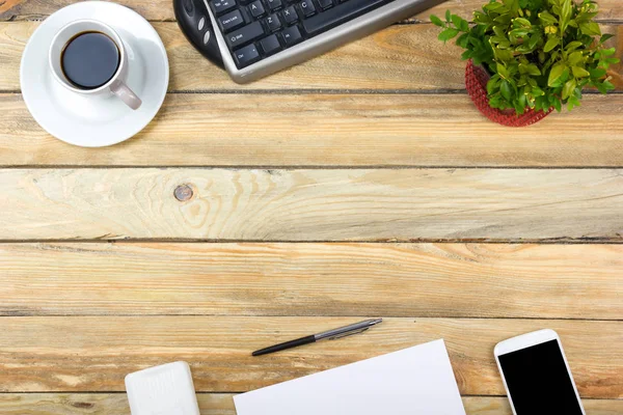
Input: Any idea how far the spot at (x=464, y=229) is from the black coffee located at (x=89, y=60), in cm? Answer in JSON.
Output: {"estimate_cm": 41.6}
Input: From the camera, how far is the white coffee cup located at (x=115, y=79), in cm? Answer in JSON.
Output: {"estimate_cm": 83.3}
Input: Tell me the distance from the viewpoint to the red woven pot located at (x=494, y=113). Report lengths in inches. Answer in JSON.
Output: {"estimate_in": 34.0}
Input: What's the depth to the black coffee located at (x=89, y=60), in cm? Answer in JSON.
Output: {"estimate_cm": 85.5}
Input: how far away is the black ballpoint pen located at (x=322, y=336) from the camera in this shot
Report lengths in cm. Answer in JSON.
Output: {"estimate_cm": 87.9}
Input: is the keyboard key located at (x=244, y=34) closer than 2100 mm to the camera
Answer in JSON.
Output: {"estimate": true}
